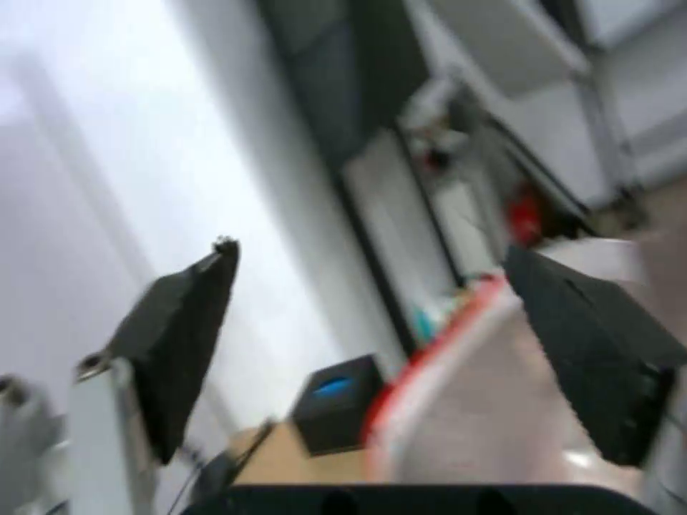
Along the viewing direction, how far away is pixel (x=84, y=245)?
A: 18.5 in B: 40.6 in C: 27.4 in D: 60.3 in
B
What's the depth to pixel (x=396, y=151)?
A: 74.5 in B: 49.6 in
B
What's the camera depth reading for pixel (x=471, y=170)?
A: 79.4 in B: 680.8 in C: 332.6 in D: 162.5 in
A
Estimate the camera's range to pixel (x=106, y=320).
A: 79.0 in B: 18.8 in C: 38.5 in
C
